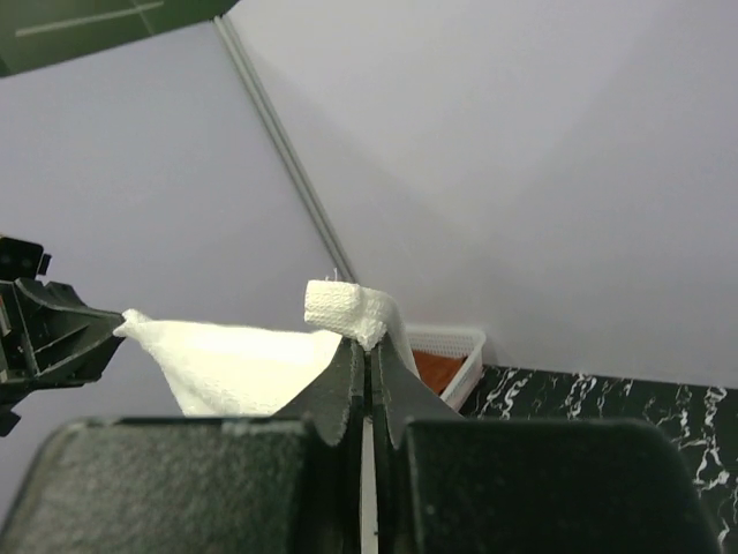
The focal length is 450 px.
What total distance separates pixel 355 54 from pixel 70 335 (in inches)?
26.43

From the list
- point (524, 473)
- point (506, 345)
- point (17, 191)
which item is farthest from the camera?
point (506, 345)

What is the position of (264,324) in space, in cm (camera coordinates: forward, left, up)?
(102.5, 24.7, -9.7)

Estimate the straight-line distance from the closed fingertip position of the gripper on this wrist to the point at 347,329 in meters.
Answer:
0.026

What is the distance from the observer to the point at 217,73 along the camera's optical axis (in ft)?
3.130

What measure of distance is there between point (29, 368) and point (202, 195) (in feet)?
2.021

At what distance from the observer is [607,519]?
3.0cm

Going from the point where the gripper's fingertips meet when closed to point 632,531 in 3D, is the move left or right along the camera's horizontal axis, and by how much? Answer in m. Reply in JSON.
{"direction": "right", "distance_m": 0.019}

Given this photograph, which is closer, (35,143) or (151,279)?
(35,143)

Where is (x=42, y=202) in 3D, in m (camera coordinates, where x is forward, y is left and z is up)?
(0.740, 0.550, 0.132)

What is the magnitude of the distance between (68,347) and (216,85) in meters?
0.747

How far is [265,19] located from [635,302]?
87.7cm

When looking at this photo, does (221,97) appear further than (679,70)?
Yes

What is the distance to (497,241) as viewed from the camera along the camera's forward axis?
0.864 meters

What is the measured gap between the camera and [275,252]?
3.433 ft

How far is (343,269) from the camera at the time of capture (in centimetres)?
117.0

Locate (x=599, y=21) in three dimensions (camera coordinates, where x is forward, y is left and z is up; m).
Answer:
(0.579, -0.292, 0.338)

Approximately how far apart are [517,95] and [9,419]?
0.749 m

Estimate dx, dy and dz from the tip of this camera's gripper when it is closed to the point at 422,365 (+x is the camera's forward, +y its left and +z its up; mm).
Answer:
(942, -120, -181)

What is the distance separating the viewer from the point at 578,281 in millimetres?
808

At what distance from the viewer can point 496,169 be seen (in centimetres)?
77.9

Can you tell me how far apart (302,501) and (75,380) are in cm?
42.7

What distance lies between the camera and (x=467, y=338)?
103.7 cm

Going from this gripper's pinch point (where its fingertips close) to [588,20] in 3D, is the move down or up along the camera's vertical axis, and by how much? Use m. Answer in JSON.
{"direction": "up", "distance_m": 0.362}

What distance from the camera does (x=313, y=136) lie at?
3.258 ft

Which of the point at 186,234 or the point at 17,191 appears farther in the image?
the point at 186,234

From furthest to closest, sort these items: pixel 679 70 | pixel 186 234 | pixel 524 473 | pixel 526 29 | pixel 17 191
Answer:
pixel 186 234
pixel 17 191
pixel 526 29
pixel 679 70
pixel 524 473
